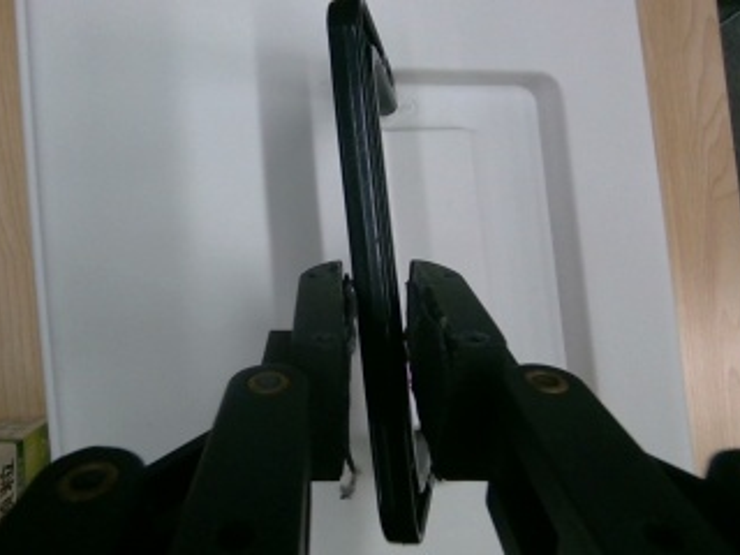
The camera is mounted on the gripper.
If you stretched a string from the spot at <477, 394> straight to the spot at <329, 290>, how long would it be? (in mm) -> roughly 34 millimeters
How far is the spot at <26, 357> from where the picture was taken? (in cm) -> 22.9 centimeters from the camera.
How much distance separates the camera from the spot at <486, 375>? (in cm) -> Looks like 7.6 centimeters.
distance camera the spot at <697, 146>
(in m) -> It's about 0.357 meters away.
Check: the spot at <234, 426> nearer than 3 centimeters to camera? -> no
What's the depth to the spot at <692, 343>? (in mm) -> That's 346 millimeters.
